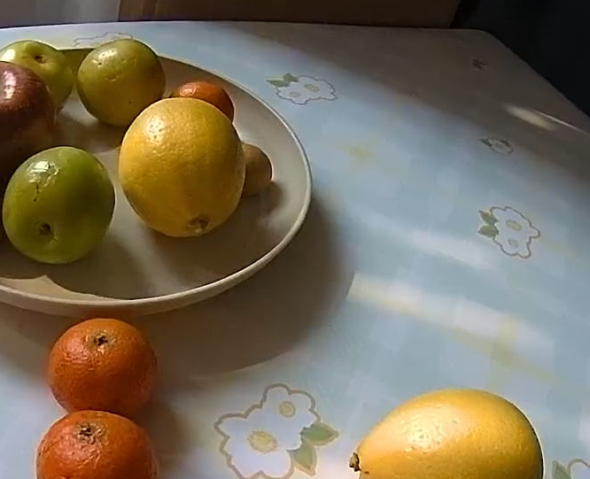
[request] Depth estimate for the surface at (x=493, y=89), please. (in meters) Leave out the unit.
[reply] 0.534
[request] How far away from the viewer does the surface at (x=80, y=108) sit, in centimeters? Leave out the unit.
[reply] 35.3
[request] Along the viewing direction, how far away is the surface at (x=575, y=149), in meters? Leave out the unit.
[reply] 0.499
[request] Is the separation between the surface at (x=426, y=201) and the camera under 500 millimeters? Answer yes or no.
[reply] yes
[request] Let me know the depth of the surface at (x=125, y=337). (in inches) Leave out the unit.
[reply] 8.6
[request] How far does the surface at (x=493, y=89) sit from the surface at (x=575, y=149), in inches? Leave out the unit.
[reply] 3.3
